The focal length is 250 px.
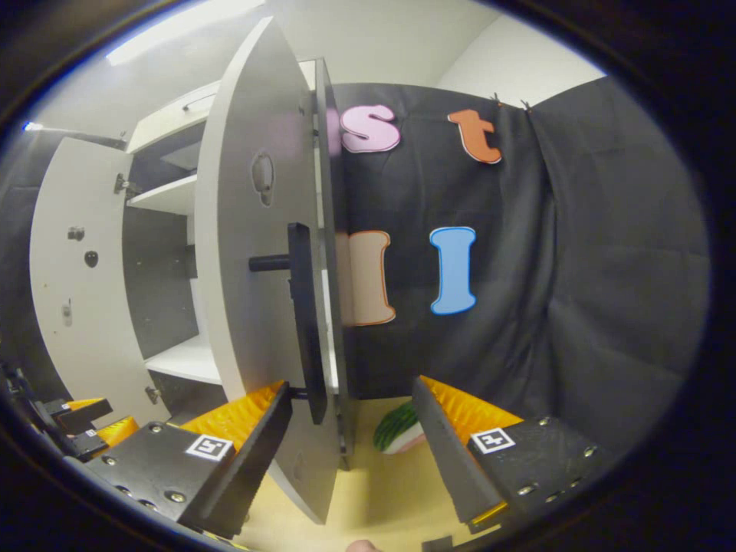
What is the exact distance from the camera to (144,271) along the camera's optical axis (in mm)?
433

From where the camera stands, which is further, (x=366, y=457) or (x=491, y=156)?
(x=491, y=156)

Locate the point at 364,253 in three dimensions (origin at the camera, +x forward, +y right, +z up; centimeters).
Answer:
(69.1, -0.9, 7.3)

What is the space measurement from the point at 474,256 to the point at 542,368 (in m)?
0.570

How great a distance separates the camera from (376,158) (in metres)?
0.657

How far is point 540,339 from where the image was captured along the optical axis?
701 millimetres

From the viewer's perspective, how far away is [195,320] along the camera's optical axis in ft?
2.073

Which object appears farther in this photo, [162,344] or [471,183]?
[471,183]

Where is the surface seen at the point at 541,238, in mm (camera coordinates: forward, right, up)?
(659, 582, 145)

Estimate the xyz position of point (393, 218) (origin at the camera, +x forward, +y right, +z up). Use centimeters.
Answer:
(67.9, 7.5, 18.6)

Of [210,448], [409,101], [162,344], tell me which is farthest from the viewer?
[409,101]

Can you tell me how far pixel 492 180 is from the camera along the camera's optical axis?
66.4cm

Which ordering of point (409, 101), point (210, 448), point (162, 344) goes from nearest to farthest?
1. point (210, 448)
2. point (162, 344)
3. point (409, 101)

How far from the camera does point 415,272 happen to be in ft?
2.288

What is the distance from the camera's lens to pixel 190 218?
0.619 metres

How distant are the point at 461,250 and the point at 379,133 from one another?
47.9cm

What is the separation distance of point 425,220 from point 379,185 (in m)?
0.177

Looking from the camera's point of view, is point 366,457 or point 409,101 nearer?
point 366,457

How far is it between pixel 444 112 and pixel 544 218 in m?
0.527

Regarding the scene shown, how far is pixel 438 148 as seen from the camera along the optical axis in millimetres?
652

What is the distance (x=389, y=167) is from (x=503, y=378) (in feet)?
2.949

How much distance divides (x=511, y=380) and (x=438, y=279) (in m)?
0.549

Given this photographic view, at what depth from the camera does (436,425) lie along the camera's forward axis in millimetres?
98
